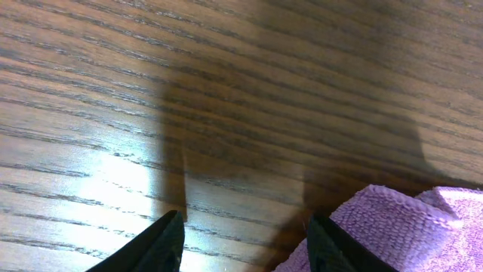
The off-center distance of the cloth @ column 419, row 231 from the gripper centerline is 0.067 meters to the right.
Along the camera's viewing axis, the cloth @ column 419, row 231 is 0.090 meters out.
